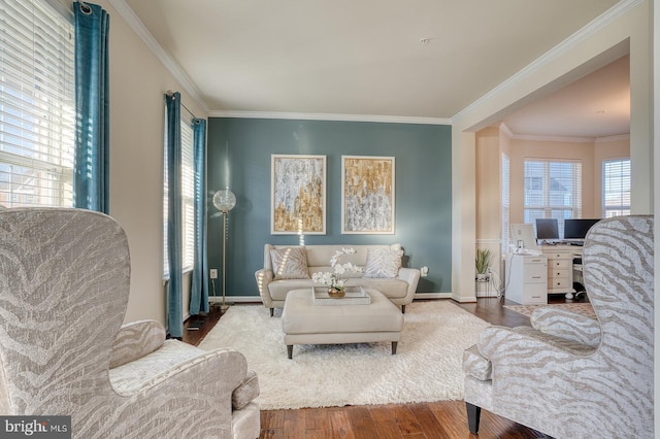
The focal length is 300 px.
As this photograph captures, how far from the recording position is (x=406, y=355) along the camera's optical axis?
2.67 metres

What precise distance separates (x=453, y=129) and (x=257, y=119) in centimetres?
314

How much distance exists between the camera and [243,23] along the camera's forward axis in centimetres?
244

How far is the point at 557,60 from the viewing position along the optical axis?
2799mm

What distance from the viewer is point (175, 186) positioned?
10.1 feet

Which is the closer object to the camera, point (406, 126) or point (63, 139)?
point (63, 139)

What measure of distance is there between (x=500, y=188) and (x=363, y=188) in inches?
90.9

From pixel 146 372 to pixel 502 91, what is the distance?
429 cm

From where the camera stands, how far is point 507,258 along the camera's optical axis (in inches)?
195

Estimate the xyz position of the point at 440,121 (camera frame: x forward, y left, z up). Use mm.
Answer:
(4832, -1802, 1600)

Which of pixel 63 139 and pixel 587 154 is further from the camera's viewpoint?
pixel 587 154

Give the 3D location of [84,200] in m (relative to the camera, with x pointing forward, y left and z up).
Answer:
(1.79, 1.48, 0.11)

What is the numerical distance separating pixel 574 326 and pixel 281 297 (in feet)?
9.61

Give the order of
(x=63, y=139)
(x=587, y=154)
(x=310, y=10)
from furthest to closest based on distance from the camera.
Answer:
(x=587, y=154), (x=310, y=10), (x=63, y=139)

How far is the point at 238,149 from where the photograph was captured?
4.55 m

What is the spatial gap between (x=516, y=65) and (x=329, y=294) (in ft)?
10.00

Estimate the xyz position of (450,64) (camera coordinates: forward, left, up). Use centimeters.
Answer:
(308, -125, 161)

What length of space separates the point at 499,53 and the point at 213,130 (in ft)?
12.5

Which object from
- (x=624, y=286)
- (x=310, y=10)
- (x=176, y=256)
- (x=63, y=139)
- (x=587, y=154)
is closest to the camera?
(x=624, y=286)

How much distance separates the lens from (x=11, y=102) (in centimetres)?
147

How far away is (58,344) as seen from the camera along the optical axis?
29.6 inches

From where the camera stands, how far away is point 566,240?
5285 millimetres

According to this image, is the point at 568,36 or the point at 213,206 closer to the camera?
the point at 568,36
